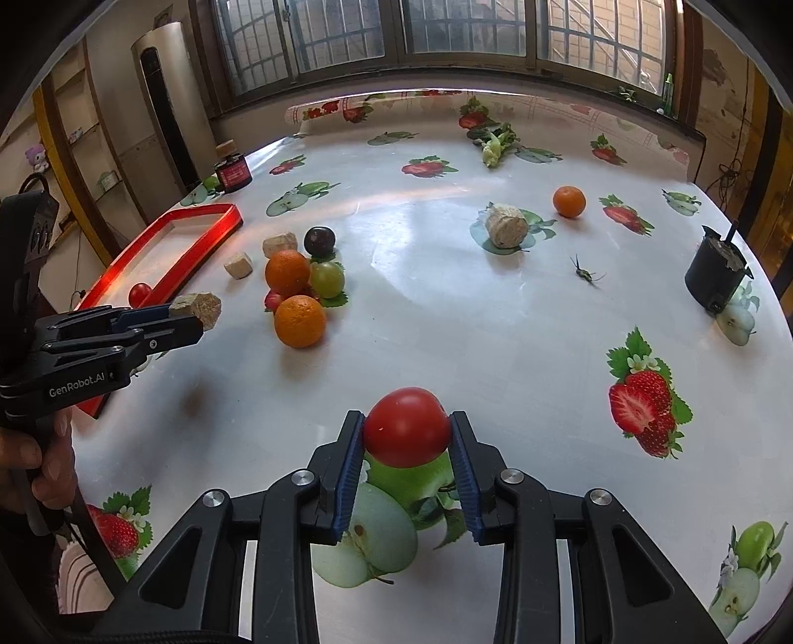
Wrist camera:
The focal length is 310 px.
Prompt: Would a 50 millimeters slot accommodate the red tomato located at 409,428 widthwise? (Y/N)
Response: Y

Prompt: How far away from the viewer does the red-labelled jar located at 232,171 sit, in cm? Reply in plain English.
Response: Measured from the camera, the red-labelled jar located at 232,171 is 39.6 centimeters away.

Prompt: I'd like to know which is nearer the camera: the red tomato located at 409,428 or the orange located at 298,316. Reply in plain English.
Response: Checking the red tomato located at 409,428 against the orange located at 298,316, the one with less depth is the red tomato.

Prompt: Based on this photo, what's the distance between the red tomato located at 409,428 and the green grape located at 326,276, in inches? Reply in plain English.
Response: The vector from the red tomato located at 409,428 to the green grape located at 326,276 has a length of 5.8 inches.

